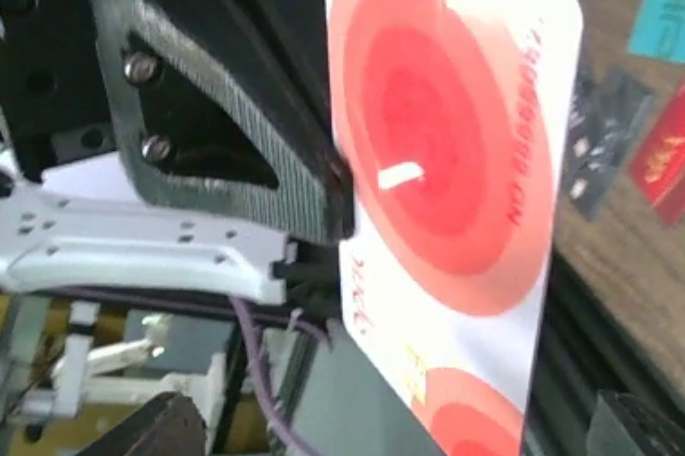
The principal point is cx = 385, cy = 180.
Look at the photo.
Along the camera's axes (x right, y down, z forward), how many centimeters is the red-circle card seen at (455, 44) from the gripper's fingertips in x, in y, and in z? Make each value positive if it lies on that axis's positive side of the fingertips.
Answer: 0.7, -5.1, -0.9
